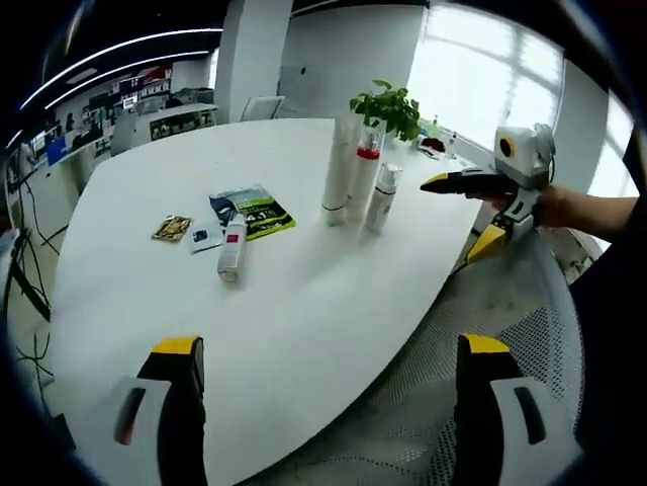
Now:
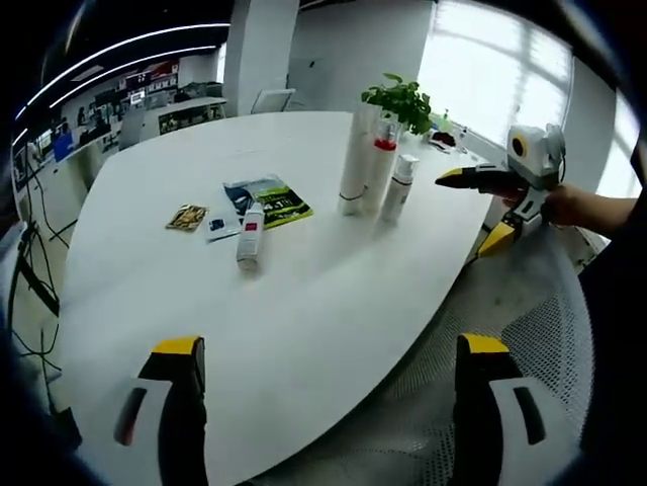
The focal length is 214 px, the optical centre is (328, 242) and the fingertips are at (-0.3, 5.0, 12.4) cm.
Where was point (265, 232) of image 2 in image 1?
[247, 244]
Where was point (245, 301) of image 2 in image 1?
[229, 311]
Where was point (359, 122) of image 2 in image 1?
[340, 132]
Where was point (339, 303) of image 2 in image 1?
[321, 314]
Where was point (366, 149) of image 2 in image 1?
[348, 159]
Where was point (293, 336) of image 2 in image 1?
[276, 347]
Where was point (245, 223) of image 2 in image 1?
[227, 235]
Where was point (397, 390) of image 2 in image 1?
[383, 398]
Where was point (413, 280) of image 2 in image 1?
[398, 290]
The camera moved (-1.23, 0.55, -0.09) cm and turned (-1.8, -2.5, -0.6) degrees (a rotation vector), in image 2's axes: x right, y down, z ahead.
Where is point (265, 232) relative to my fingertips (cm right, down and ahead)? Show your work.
In image 1: (247, 244)
Lens distortion: small
Corrected for the turn = (247, 244) rotated by (1.8, 2.5, 0.6) degrees = (258, 237)
Parallax in x = 258 - 265 = -7 px, too small to triangulate
Depth by eye ≈ 30.8 cm
Right of the camera ≈ -9.3 cm
Down from the camera ≈ -1.4 cm
From the fingertips = (right, down, depth) - fingertips = (-9.3, -1.4, 30.8) - (-0.3, 5.0, 12.4) = (-9.0, -6.4, 18.4) cm
Between the fingers? no
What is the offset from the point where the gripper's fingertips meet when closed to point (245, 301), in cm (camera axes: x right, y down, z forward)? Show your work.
In image 1: (229, 311)
Lens distortion: too large to triangulate
Depth by eye ≈ 22.1 cm
Right of the camera ≈ -9.3 cm
Down from the camera ≈ 6.6 cm
From the fingertips = (right, down, depth) - fingertips = (-9.3, 6.6, 22.1) - (-0.3, 5.0, 12.4) = (-9.0, 1.6, 9.7) cm
Between the fingers? no
